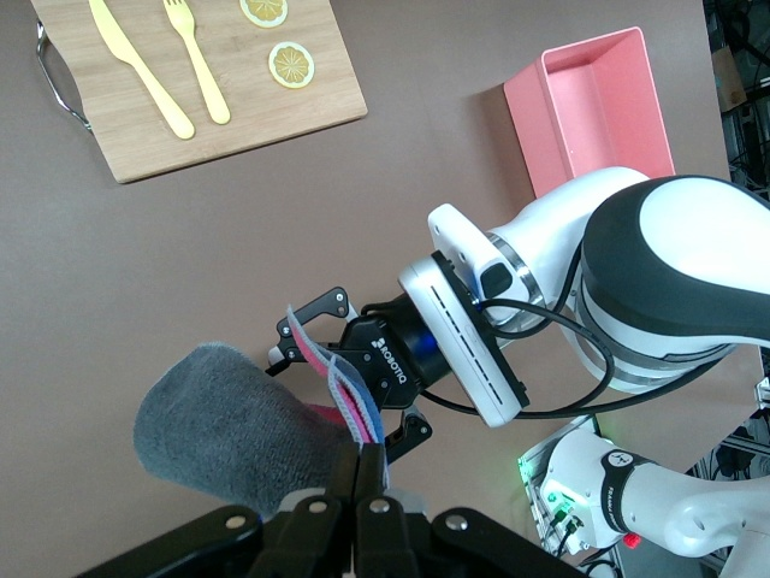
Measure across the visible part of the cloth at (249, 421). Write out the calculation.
Real span ~ 5.6 cm
Opposite edges: (200, 490), (278, 382)
Apparent span = sqrt((278 - 200)**2 + (490 - 382)**2) = 133 px
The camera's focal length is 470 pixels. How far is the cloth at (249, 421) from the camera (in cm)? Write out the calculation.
Depth = focal length * real span / apparent span = 470 * 5.6 / 133 = 19.8 cm
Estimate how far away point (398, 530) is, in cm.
10.6
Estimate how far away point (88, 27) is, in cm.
50.2
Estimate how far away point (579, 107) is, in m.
0.860
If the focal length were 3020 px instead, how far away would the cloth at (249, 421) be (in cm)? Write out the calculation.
Depth = focal length * real span / apparent span = 3020 * 5.6 / 133 = 127.2 cm
